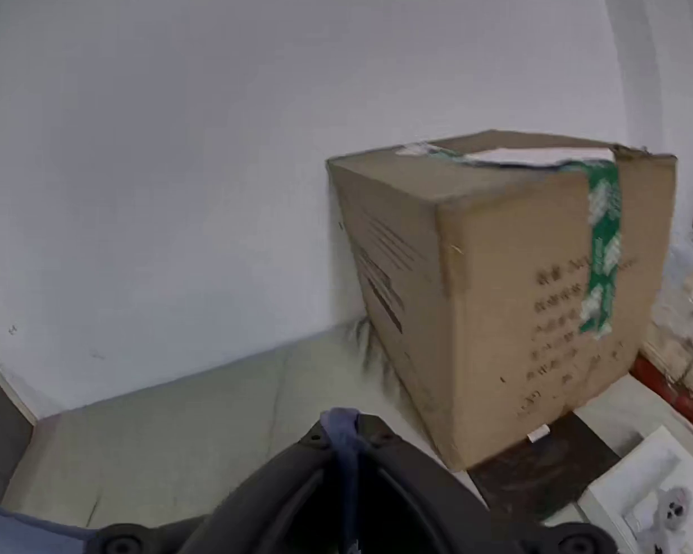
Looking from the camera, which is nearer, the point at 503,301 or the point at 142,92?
the point at 503,301

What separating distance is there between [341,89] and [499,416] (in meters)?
0.813

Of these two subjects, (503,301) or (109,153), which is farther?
(109,153)

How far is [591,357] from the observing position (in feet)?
1.492

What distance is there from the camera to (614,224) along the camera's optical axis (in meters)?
0.351

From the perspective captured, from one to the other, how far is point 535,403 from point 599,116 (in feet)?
3.912

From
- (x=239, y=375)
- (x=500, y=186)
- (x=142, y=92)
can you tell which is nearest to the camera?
(x=500, y=186)

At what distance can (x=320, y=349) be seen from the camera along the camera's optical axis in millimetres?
931

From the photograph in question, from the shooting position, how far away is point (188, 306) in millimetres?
879

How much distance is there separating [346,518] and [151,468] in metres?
0.835

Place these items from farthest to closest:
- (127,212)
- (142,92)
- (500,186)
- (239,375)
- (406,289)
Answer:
(239,375) > (127,212) > (142,92) > (406,289) > (500,186)

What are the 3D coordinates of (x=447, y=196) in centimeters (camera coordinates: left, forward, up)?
(-10.0, 30.1, 8.0)

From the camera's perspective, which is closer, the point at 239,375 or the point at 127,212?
the point at 127,212

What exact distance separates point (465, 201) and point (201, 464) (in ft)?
2.516

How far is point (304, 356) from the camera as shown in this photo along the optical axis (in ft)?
3.026

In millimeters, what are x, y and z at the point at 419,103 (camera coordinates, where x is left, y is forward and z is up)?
(-200, 789, 482)

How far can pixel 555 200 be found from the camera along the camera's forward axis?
313 millimetres

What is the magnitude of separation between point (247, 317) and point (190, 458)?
17.63 inches

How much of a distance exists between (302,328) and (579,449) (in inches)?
32.56

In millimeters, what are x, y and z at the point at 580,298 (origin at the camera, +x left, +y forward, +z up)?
(-342, 384, -29)

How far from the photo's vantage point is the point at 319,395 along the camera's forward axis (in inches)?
30.12

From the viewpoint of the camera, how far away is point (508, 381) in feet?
1.358

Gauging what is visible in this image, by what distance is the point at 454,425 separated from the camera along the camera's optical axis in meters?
0.440
